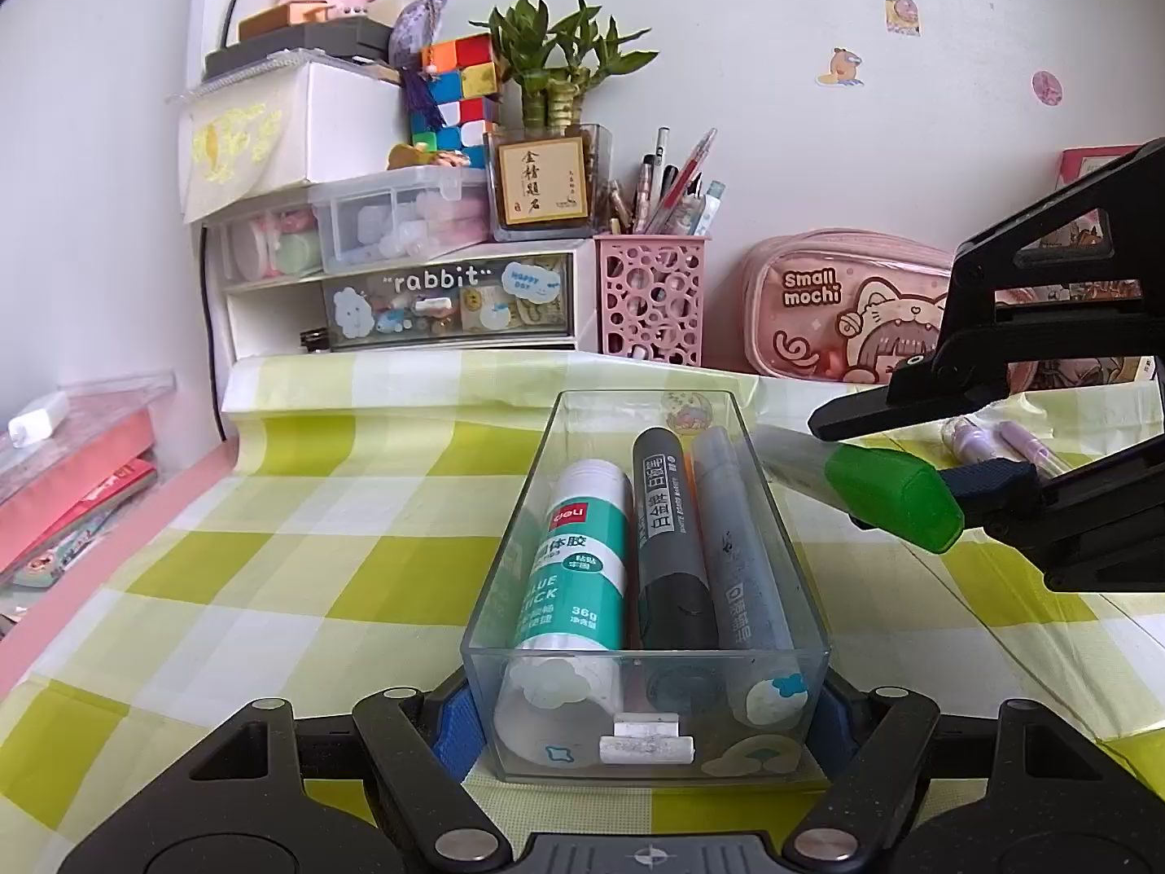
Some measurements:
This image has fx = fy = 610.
[request] In a horizontally flipped copy of this photo, is the black marker at column 676, row 608 to the left or right of the green-capped highlighter at column 893, row 491? Format: JSON
[reply] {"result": "right"}
[request] If a gradient fades the image to black at its top edge, which of the glue stick at column 558, row 704 or the green-capped highlighter at column 893, row 491 would be dimmed more? Format: JSON
[reply] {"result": "the green-capped highlighter"}
[request] Does the pink pen at column 1010, row 432 sit sideways between the glue stick at column 558, row 704 and the image's left edge? Format: JSON
[reply] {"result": "no"}
[request] If the black marker at column 676, row 608 and the pink pen at column 1010, row 432 were towed in a line straight toward the camera, would the pink pen at column 1010, row 432 be in front? Format: JSON
[reply] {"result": "no"}
[request] If the image were wrongly displayed as its mirror image, which way would one look from the black marker at column 676, row 608 to find the pink pen at column 1010, row 432, left or right? Format: JSON
[reply] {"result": "left"}
[request] If this photo were mirrored side-to-side, on which side of centre would the green-capped highlighter at column 893, row 491 be: left or right? Format: JSON
[reply] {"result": "left"}
